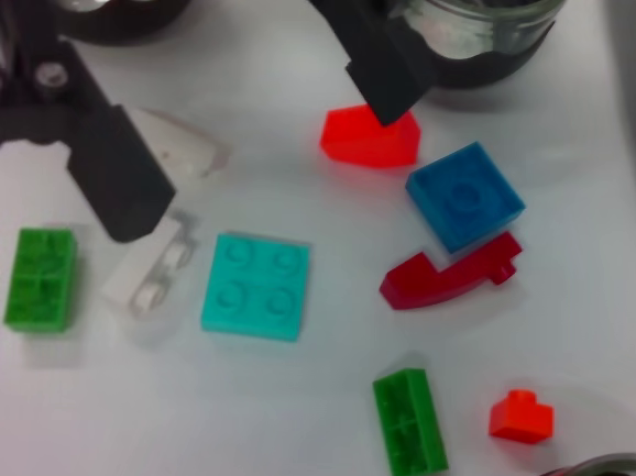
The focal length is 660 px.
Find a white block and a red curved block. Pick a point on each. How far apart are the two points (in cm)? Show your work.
White block: pixel (138, 286), depth ≈ 20.9 cm
Red curved block: pixel (412, 286), depth ≈ 22.6 cm
Gap in the image plane ≈ 8.7 cm
Depth gap = 22.6 - 20.9 = 1.7 cm
Straight-line distance = sqrt(gap in the image plane^2 + depth gap^2) = sqrt(8.7^2 + 1.7^2) = 8.9 cm
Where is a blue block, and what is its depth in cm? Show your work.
Location: (460, 192)
Edges: (439, 161), (490, 233)
Size in the image = sqrt((490 - 439)^2 + (233 - 161)^2) = 88 px
Physical size ≈ 3.3 cm
Distance = focal length * physical size / size in the image = 660 * 3.3 / 88 = 24.8 cm
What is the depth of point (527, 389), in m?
0.23
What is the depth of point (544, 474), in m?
0.22
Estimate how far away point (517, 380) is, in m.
0.23
